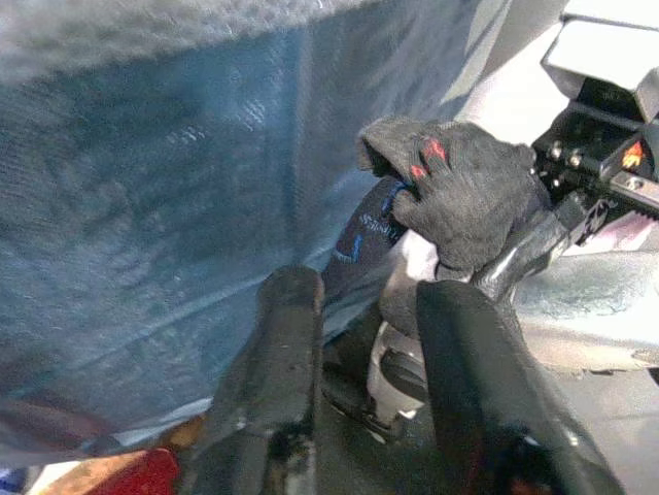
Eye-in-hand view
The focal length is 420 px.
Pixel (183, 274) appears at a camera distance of 24.8 cm.
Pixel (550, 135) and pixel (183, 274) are 20.8 cm apart.
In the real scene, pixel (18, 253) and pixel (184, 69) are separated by 10.3 cm, point to point.
